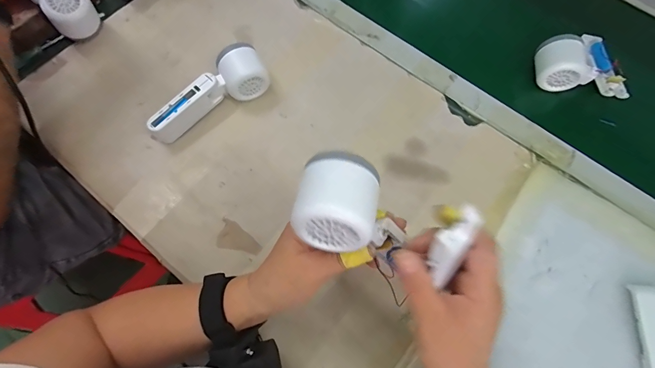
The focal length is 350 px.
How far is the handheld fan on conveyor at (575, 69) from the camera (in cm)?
47.2
